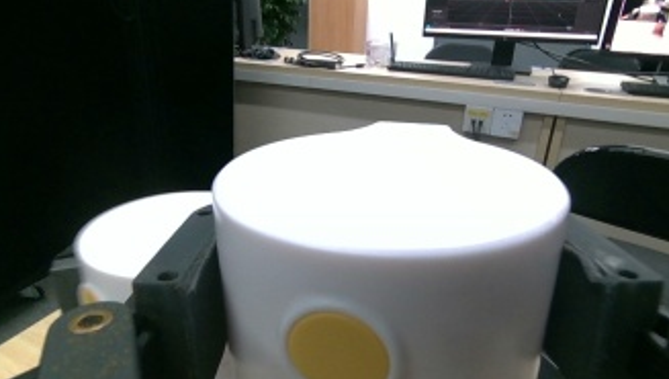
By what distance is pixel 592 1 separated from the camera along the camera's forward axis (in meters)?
1.509

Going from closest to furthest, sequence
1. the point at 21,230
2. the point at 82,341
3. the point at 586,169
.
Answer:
1. the point at 82,341
2. the point at 586,169
3. the point at 21,230

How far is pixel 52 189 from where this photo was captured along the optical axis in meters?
1.384

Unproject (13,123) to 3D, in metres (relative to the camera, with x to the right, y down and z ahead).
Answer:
(-0.897, -0.182, 1.242)

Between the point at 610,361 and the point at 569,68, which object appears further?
the point at 569,68

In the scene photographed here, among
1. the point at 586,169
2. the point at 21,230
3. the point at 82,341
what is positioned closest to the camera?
the point at 82,341

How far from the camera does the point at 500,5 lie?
1629 millimetres

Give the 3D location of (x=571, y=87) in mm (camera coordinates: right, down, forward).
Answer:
(766, -329, 1437)

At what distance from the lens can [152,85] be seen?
1.459 meters

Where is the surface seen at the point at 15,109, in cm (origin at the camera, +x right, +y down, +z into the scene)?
(-89.0, -22.2, 124.2)

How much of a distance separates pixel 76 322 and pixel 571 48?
2021 mm

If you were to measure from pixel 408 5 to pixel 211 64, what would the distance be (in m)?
2.334

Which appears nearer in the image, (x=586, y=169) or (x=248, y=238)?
(x=248, y=238)

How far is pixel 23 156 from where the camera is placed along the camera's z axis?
1.286m

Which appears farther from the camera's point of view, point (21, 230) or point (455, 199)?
point (21, 230)

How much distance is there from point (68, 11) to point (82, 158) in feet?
1.459

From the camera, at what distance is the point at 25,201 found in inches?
52.03

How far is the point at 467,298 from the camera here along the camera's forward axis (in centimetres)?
6.1

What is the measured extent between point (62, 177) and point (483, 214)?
1.604m

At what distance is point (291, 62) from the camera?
1.683 m

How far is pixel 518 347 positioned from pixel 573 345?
14 millimetres

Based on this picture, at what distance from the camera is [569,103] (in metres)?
1.313
